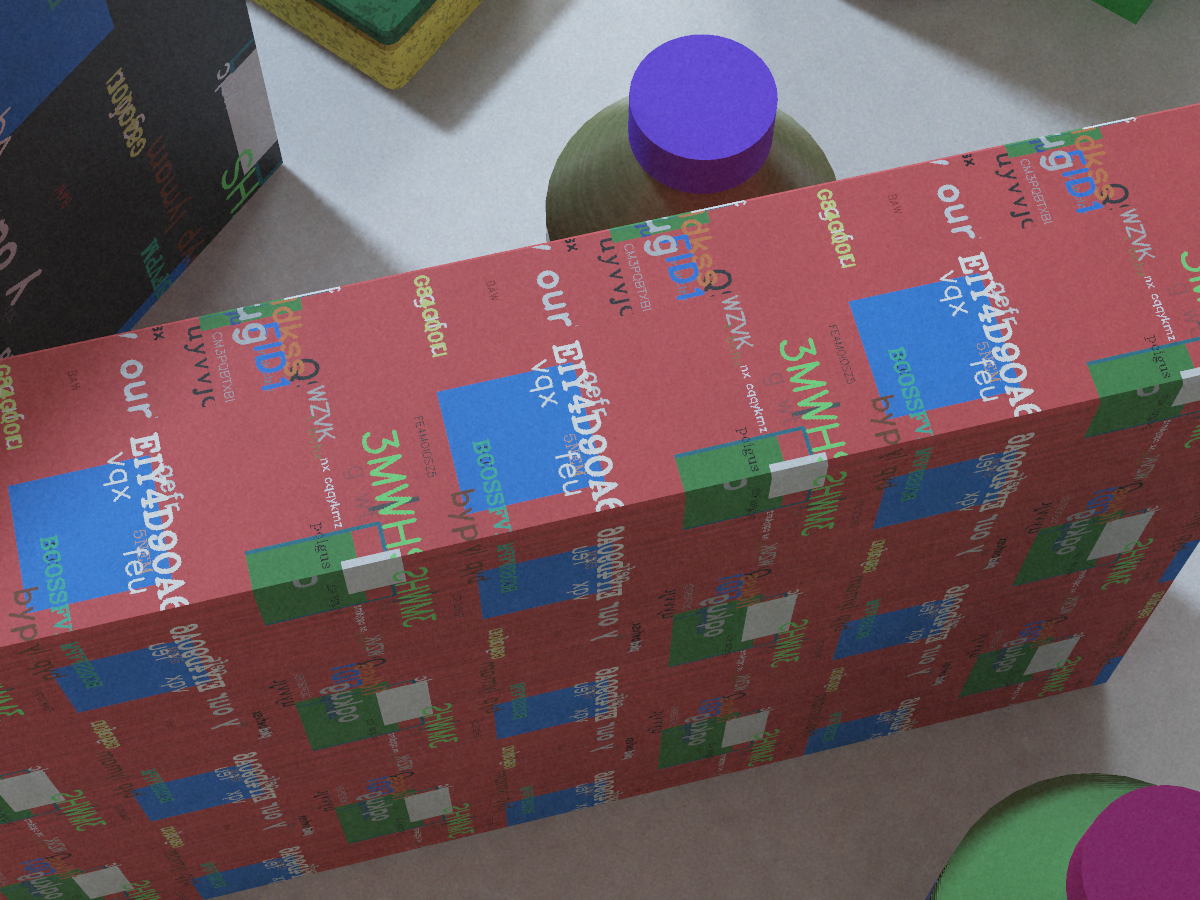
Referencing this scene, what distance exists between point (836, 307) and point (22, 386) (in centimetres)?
14.1

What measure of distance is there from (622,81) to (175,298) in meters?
0.138

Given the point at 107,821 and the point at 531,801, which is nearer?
the point at 107,821

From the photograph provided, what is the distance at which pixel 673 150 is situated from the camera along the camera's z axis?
1.469 ft

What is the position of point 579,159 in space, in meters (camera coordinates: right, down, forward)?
(-0.004, -0.063, 0.487)

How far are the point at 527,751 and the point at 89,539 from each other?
142 millimetres

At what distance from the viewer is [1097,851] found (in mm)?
368

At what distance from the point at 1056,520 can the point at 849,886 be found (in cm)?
13.7

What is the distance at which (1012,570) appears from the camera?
18.00 inches

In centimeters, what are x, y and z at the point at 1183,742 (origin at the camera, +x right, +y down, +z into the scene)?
(14.3, 7.2, 55.0)

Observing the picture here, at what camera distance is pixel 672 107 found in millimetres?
452

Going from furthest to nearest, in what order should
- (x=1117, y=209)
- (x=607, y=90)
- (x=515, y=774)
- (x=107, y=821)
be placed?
(x=607, y=90) → (x=515, y=774) → (x=107, y=821) → (x=1117, y=209)

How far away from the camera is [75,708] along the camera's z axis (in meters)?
0.398

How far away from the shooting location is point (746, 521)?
39.6cm

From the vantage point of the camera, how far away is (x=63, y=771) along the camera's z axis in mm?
426

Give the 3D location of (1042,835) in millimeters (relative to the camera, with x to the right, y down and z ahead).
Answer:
(79, 69, 401)

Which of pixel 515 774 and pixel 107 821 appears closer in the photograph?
pixel 107 821

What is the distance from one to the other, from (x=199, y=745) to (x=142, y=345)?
0.086m

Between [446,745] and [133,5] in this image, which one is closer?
[446,745]

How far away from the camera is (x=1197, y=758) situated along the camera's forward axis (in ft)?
1.798

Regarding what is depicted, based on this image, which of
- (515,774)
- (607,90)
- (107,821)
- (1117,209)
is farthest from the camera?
(607,90)

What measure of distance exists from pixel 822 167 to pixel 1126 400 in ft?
0.408

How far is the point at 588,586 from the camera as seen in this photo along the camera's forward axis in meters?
0.406
